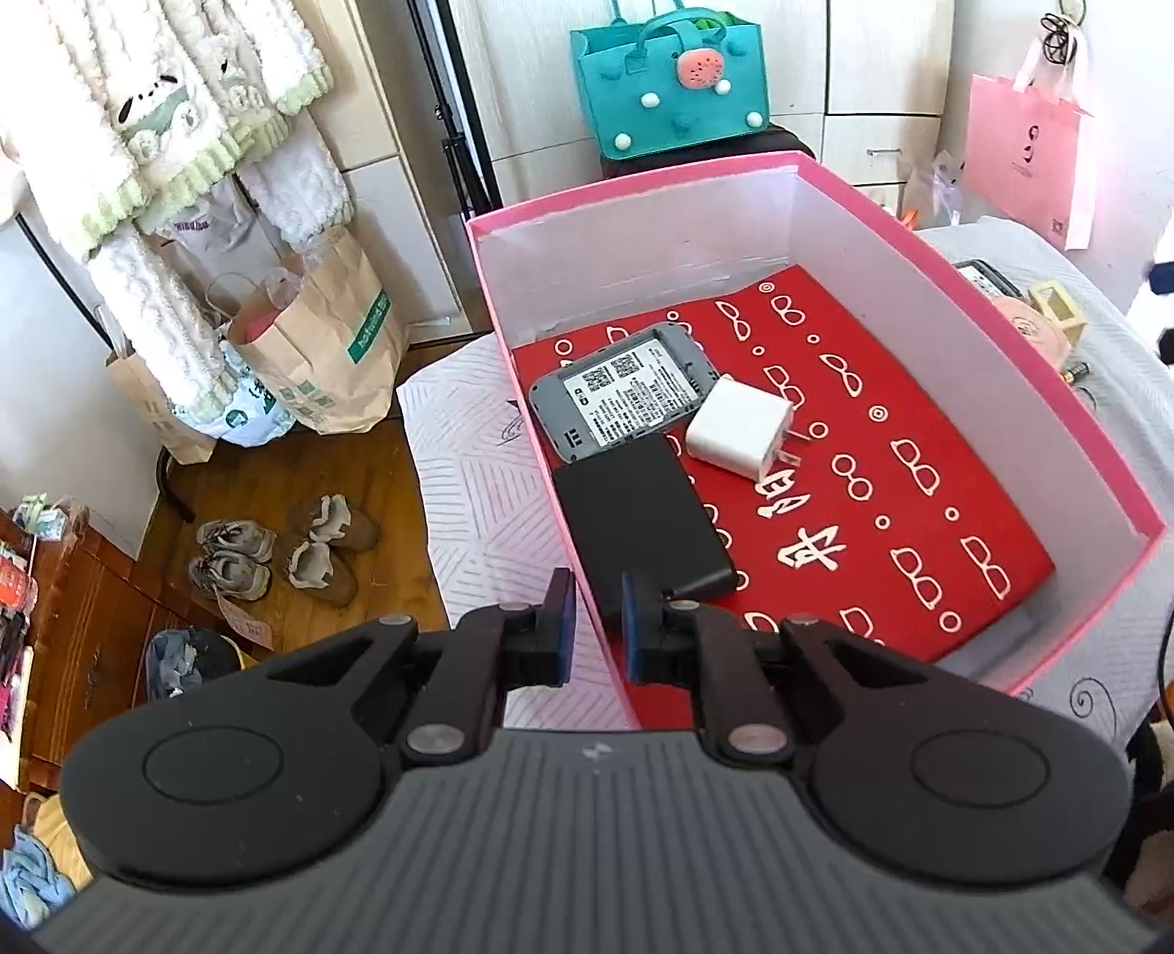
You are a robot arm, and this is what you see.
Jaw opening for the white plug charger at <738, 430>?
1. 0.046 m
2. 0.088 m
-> 1
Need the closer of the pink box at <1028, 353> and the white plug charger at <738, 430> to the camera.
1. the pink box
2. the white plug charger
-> 1
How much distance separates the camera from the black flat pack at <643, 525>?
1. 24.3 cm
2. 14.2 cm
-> 1
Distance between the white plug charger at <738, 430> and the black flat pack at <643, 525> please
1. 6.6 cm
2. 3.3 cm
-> 1
